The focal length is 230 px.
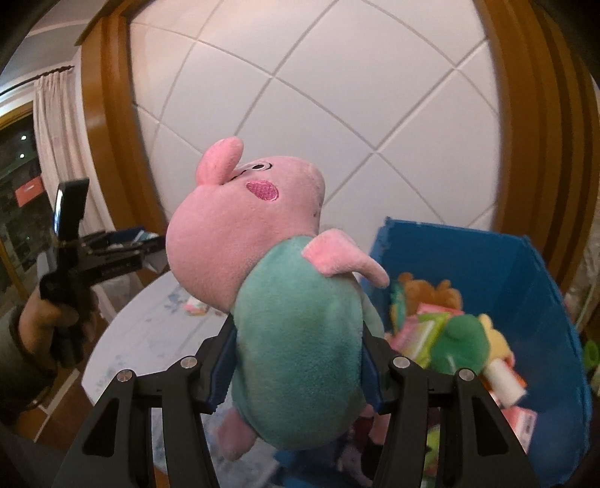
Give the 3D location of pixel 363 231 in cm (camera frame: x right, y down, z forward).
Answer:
(25.0, -9.0, 81.3)

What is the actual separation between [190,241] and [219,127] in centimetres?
86.1

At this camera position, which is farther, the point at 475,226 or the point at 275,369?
the point at 475,226

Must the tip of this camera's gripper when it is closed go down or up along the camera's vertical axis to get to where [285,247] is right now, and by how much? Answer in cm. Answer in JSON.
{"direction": "up", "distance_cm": 4.1}

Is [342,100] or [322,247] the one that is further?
[342,100]

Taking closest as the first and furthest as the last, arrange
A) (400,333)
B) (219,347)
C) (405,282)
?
(219,347)
(400,333)
(405,282)

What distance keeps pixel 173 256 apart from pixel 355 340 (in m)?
0.098

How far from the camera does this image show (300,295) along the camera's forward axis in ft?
0.310

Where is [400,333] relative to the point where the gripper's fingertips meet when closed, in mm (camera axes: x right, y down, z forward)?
(212, 119, 286)

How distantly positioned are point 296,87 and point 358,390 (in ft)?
2.628

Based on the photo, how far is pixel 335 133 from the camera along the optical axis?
662 millimetres

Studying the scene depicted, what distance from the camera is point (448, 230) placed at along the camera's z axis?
0.474 metres

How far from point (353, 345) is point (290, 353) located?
2.7cm

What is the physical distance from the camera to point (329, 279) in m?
0.101

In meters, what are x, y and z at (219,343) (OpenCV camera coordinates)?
(-0.031, 0.036, 0.088)

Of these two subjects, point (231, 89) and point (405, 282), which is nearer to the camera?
point (405, 282)

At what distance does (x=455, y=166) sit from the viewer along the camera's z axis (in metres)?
0.571

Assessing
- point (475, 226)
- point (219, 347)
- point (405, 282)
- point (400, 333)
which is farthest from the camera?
point (475, 226)

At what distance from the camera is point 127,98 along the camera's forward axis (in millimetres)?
703

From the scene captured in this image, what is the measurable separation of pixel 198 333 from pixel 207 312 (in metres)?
0.099

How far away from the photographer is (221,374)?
0.076 m

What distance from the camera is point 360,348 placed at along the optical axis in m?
0.092

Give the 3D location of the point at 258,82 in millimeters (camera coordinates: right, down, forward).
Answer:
(-124, -600, 626)

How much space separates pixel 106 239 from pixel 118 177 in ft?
3.324

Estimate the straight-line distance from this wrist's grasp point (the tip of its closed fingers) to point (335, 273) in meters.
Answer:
0.044

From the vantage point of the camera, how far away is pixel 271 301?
0.312 ft

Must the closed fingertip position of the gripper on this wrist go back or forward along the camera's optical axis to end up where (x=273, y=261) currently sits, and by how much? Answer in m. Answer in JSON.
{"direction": "back", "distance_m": 0.024}
